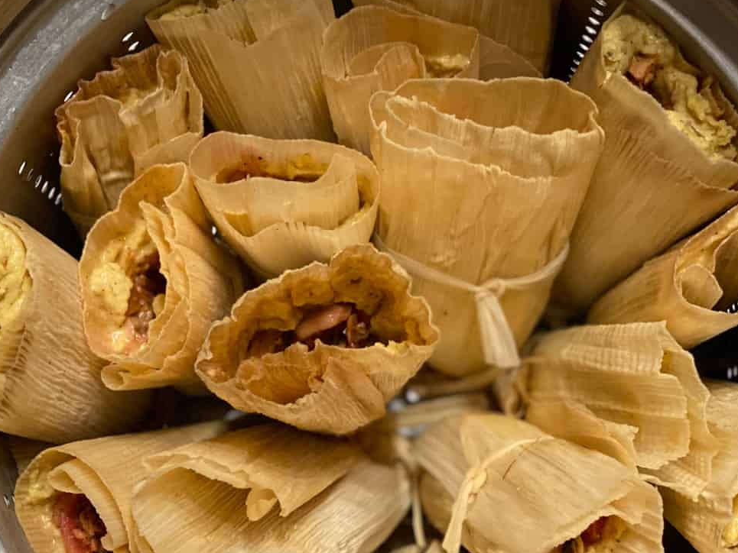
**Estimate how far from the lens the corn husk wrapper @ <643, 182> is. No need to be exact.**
Maybe 17 inches.

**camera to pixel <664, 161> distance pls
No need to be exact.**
Its depth is about 17 inches.

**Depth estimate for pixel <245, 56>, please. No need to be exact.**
Somewhere near 17 inches.

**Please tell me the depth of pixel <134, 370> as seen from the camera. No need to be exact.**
Roughly 16 inches from the viewpoint.

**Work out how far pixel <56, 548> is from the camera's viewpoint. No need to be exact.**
17 inches.

